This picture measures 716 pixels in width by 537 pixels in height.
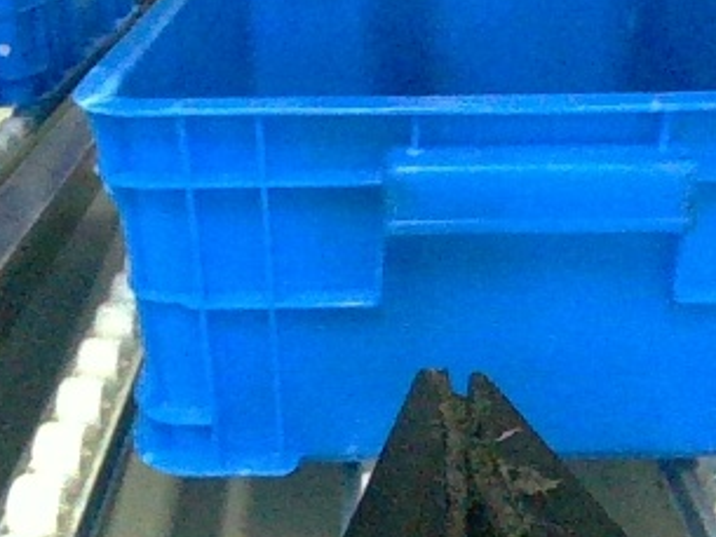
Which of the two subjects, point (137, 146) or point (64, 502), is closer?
point (137, 146)

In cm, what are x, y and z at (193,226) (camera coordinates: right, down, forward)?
(-5.8, -1.5, 33.3)

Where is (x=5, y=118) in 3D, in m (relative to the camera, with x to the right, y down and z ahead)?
(-0.313, -0.134, 0.824)

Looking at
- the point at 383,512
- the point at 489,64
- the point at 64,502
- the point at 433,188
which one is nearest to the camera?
the point at 383,512

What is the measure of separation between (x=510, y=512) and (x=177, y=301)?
0.284 meters

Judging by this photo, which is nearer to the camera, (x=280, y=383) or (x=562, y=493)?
(x=562, y=493)

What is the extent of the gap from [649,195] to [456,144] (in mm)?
66

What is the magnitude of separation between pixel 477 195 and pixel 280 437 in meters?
0.134

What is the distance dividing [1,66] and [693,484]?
662 millimetres

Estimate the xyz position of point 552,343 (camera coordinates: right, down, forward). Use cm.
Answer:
(7.4, 2.9, 36.2)

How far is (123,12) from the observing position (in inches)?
43.20

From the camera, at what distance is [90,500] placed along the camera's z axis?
427 mm

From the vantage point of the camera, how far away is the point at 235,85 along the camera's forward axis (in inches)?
25.03

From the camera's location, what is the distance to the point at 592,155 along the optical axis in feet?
1.030

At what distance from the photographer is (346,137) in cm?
31.5

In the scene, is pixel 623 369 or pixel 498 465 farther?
pixel 623 369

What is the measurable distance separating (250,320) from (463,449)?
0.898 feet

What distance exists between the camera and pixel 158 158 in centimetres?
32.1

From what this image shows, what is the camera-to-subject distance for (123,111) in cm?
30.8

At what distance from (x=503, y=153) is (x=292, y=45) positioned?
1.461ft

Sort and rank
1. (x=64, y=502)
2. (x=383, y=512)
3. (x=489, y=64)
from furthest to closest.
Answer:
(x=489, y=64) → (x=64, y=502) → (x=383, y=512)

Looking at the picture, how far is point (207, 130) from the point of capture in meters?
0.314

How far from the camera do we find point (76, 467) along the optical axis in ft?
1.421
